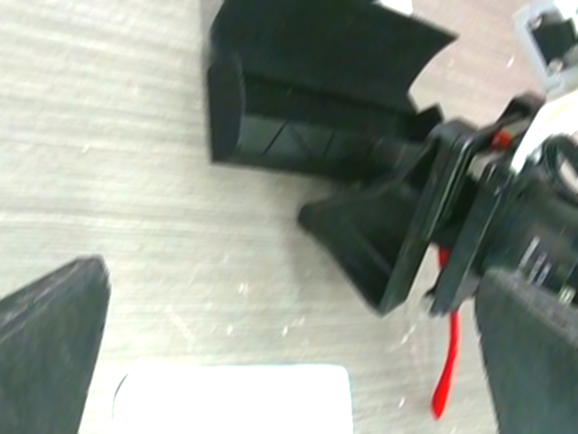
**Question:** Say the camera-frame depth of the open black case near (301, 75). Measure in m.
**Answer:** 0.374 m.

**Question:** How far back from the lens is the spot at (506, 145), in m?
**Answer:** 0.278 m.

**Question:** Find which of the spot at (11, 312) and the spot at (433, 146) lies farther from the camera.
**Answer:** The spot at (433, 146).

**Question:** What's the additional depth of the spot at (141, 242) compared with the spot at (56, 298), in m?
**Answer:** 0.188 m.

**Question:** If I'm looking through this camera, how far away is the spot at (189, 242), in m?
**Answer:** 0.324 m.

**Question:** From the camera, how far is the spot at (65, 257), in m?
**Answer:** 0.285 m.

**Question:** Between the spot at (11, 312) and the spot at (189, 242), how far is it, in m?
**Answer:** 0.215 m.

